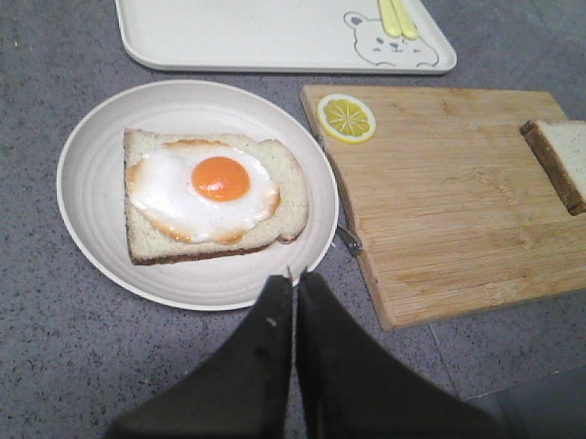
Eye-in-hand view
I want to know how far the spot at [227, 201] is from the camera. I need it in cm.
roughly 32.0 centimetres
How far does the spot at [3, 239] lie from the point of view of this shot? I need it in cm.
roughly 28.6 centimetres
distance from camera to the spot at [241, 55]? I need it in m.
roughly 0.444 metres
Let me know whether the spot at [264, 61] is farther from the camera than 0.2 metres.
yes
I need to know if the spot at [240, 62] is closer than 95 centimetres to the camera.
yes
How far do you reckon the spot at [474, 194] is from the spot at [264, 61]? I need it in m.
roughly 0.239 metres
